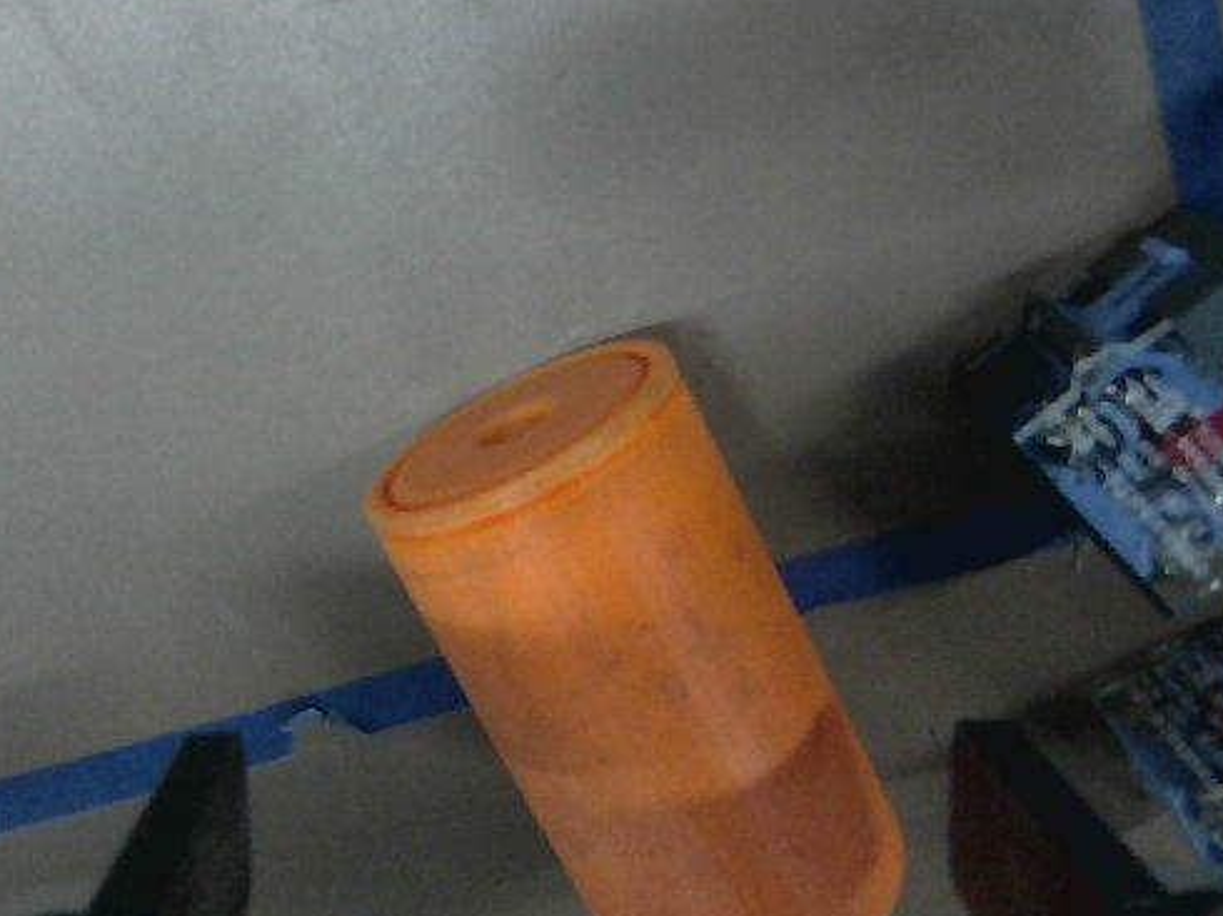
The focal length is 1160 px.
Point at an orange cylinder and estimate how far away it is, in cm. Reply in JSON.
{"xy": [572, 540], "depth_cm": 13.6}
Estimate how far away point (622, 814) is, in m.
0.146
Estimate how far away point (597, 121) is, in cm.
16.5
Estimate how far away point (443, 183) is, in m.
0.169
